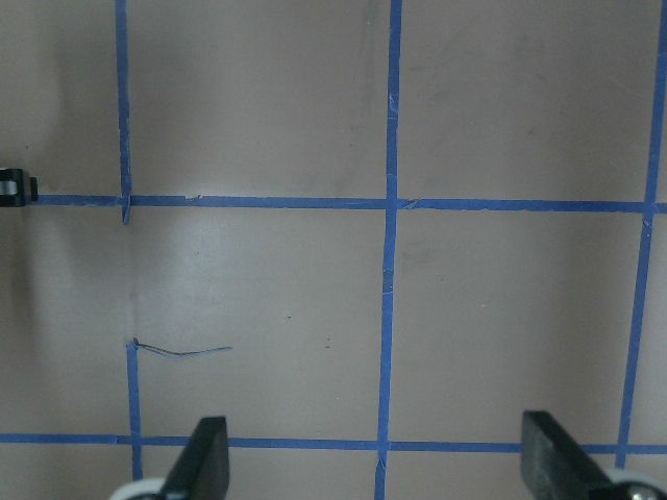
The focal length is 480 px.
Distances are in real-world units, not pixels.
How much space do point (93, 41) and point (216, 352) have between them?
1.004 ft

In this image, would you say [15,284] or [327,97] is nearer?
[327,97]

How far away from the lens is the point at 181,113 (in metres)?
0.439

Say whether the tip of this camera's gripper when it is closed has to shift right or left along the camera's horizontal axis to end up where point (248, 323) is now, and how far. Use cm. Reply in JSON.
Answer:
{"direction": "left", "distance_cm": 9.6}

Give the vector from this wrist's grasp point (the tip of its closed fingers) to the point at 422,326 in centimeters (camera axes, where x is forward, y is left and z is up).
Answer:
(30.5, -7.2, -1.6)

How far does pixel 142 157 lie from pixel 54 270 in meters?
0.139

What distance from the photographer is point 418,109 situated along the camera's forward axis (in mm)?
436

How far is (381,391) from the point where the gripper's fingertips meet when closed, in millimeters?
327

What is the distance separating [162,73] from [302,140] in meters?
0.139

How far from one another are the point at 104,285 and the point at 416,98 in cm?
34.0

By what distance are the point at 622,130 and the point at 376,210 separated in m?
0.232

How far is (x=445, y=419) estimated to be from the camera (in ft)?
1.569

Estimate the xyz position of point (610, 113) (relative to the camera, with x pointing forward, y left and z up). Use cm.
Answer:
(43.3, -24.6, 12.3)

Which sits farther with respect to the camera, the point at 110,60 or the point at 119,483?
the point at 119,483

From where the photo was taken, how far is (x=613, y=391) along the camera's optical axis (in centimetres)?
47.2

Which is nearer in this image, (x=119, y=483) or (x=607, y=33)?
(x=607, y=33)

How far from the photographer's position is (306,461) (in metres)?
0.487

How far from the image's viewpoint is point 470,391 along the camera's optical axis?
47.4 cm

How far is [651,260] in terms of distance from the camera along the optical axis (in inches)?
17.82

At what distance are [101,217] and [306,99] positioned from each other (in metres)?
0.221

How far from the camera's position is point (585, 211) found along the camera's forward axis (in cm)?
44.7

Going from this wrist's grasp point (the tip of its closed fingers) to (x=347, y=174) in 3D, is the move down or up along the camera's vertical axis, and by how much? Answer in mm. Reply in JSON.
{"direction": "up", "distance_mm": 127}

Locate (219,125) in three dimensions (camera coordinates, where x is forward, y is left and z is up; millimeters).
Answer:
(440, 106, 113)

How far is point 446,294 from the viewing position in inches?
18.11

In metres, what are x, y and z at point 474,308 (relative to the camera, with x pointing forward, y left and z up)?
(0.462, -0.132, -0.056)
